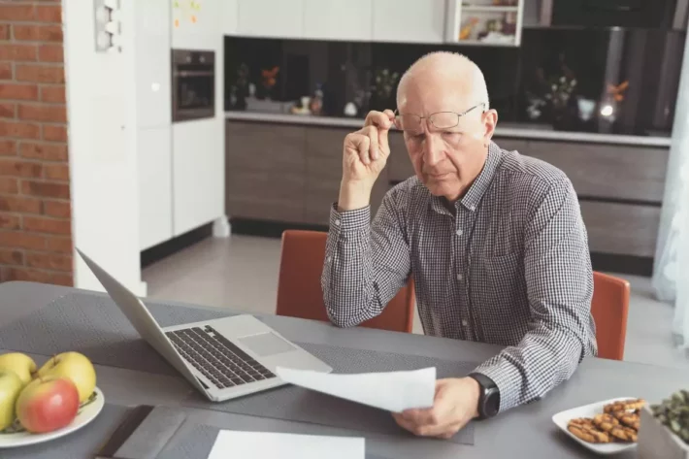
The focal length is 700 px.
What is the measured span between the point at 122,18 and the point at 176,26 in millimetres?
1143

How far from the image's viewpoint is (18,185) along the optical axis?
293 centimetres

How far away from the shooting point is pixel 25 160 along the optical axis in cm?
290

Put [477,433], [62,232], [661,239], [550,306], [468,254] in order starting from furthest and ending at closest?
[661,239]
[62,232]
[468,254]
[550,306]
[477,433]

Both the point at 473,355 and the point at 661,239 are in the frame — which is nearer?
the point at 473,355

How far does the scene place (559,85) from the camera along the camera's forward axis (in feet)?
16.0

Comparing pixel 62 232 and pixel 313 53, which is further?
pixel 313 53

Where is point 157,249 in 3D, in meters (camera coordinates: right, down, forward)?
(-1.21, 0.13, 4.52)

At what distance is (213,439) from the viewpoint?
1003 millimetres

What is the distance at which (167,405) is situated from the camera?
110 centimetres

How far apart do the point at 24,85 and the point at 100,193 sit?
535 mm

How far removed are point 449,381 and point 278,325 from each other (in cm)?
48

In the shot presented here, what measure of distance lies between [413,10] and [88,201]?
2661mm

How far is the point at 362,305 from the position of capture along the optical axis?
1506 millimetres

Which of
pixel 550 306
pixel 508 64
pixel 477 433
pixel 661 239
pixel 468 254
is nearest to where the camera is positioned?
pixel 477 433

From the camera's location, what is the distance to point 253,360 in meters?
1.25

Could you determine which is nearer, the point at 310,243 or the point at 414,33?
the point at 310,243

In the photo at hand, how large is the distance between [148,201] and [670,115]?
3.46m

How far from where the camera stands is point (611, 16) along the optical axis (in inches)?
172

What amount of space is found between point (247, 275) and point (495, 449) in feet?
10.9

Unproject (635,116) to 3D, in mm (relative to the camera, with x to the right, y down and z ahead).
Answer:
(1998, -774, 4801)

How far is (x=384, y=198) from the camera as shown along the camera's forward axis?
1733mm

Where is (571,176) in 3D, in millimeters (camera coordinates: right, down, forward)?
(1426, -336, 4395)
